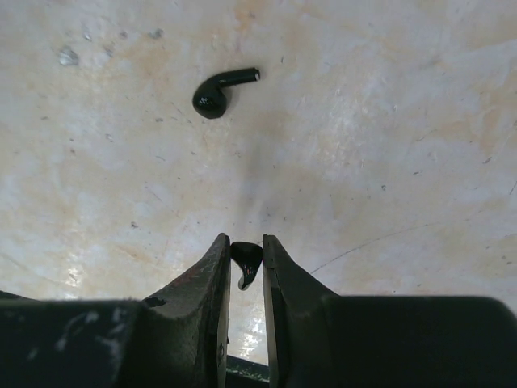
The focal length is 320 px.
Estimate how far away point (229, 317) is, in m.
0.211
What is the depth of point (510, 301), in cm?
19.2
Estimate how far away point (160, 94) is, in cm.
14.8
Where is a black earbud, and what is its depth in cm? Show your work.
Pixel: (208, 100)
Edges: (198, 113), (243, 68)
Span in pixels = √((243 − 198)² + (113 − 68)²) = 64 px
Actual span ≈ 2.8 cm
Depth = focal length × actual span ÷ span in pixels = 320 × 2.8 ÷ 64 = 14.0 cm
